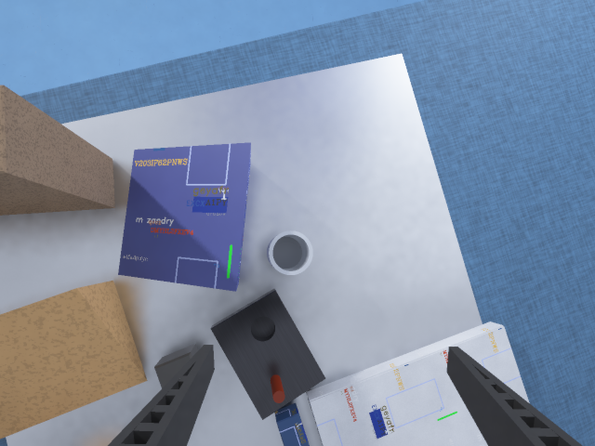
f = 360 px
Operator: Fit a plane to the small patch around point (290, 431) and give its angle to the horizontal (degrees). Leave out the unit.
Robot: 0
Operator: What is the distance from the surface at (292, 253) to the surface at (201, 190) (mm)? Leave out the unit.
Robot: 90
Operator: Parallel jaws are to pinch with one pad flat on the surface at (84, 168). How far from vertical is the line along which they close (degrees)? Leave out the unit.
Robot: 90
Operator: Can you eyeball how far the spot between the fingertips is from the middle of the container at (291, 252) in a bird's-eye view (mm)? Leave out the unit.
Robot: 41
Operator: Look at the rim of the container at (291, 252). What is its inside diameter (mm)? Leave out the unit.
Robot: 27
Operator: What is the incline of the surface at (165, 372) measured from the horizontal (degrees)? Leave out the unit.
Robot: 0
